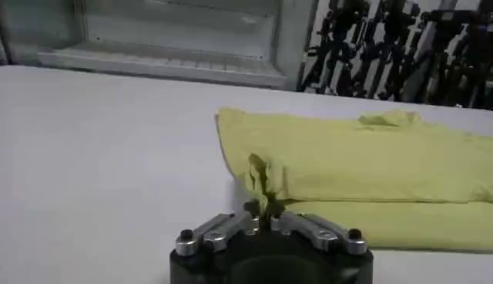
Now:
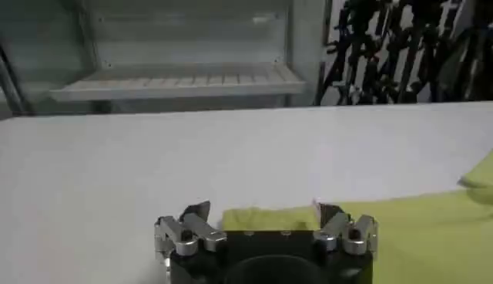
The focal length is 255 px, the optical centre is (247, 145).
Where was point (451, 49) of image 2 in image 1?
[414, 67]
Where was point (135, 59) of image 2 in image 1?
[125, 36]
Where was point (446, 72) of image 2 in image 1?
[408, 87]
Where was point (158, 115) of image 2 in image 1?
[154, 81]
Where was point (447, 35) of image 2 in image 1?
[412, 54]
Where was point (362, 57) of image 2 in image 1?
[339, 62]
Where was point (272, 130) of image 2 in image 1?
[255, 102]
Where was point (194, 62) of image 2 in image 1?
[183, 48]
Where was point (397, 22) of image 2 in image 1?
[370, 36]
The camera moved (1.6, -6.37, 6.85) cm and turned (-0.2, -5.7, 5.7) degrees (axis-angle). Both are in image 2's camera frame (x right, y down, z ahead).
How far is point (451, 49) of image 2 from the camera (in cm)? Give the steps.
In image 1: (414, 67)
Lens distortion: small
Without the rotation = (414, 67) rotated by (0.2, 5.7, -5.7) degrees = (444, 42)
Shift in x = 444 - 451 = -7 px, too small to triangulate
Depth by eye ≈ 116.8 cm
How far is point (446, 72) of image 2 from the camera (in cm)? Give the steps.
In image 1: (408, 87)
Lens distortion: small
Without the rotation = (408, 87) rotated by (0.2, 5.7, -5.7) degrees = (439, 64)
Shift in y = 64 - 72 = -8 px, too small to triangulate
Depth by eye ≈ 121.5 cm
